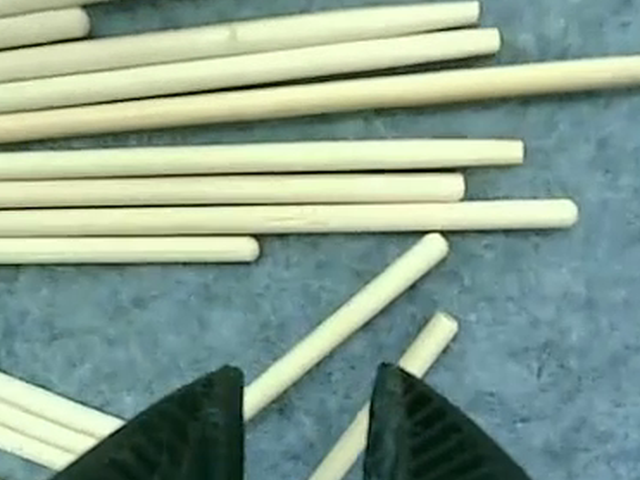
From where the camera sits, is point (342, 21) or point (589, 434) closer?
point (342, 21)

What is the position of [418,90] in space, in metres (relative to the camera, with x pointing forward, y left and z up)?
(0.146, -0.018, 0.028)

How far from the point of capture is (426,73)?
147 mm

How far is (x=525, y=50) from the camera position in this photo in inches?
5.83

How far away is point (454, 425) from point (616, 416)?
0.233 feet

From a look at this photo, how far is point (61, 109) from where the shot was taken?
0.150m

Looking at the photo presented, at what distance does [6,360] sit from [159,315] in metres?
0.037

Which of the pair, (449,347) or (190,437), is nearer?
(190,437)

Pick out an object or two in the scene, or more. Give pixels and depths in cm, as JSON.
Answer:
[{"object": "slanted chopstick", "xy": [347, 322], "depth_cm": 16.1}]

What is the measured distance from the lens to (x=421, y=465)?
10.4 cm

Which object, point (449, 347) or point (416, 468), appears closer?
point (416, 468)

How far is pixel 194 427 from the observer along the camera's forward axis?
0.111m

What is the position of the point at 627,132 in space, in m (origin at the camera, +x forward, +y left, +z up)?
(0.152, -0.059, 0.021)

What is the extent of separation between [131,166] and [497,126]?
7.2 centimetres

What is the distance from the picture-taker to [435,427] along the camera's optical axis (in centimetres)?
11.3

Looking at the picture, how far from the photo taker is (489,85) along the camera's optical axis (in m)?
0.146

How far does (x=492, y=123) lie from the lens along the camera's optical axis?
0.497 ft

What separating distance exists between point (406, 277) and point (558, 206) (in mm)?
33
